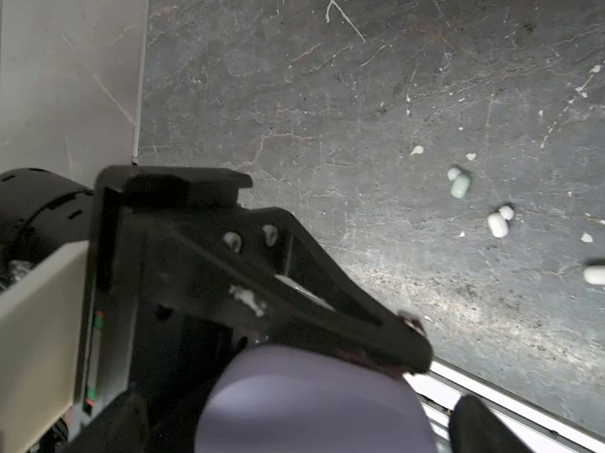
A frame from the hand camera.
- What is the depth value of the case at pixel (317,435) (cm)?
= 9.2
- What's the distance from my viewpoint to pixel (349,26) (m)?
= 0.415
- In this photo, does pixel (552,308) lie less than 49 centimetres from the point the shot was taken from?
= Yes.
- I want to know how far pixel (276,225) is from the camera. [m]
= 0.136
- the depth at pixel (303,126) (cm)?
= 46.4
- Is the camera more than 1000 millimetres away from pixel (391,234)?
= No.
